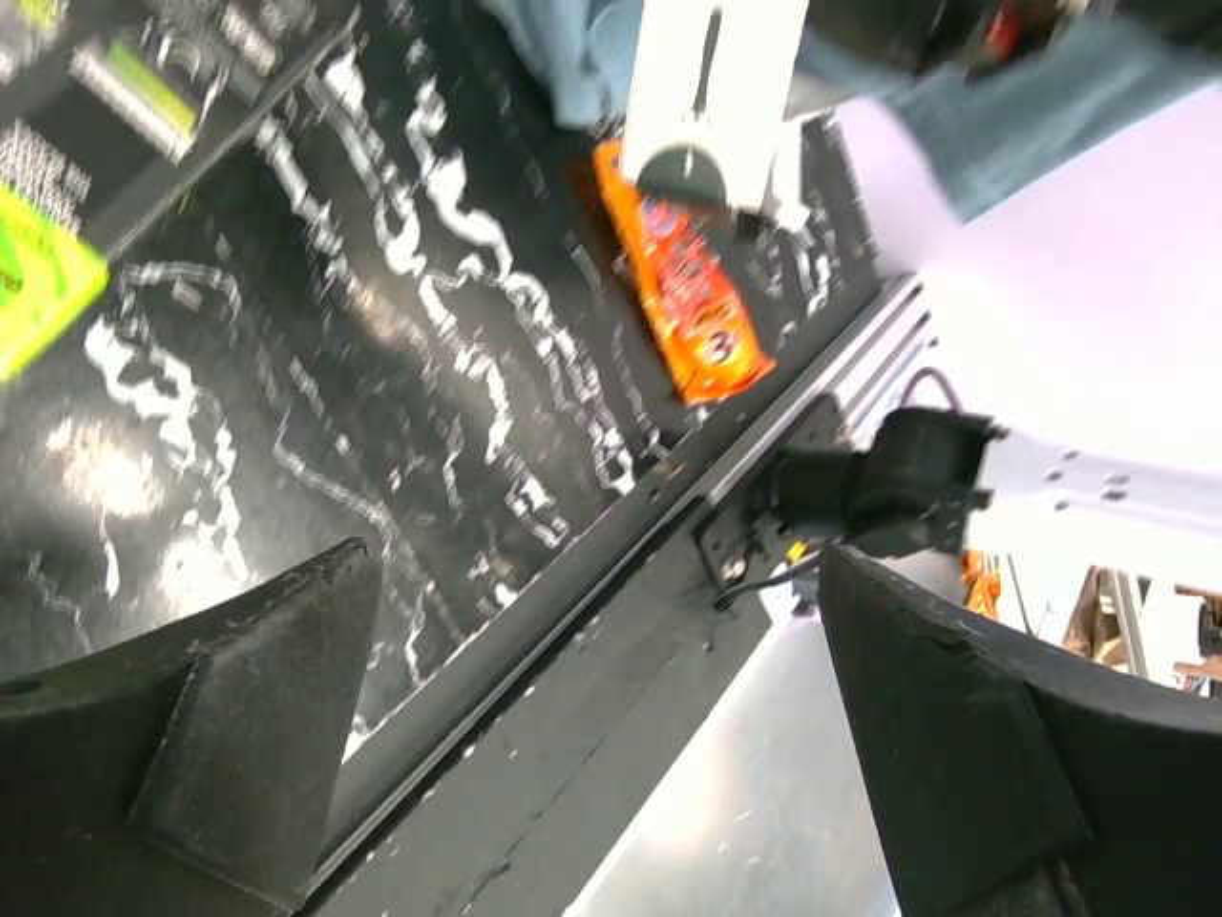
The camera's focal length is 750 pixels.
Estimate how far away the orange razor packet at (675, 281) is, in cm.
45.6
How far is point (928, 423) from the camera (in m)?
0.460
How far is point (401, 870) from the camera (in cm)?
34.3
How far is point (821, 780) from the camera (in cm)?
58.5
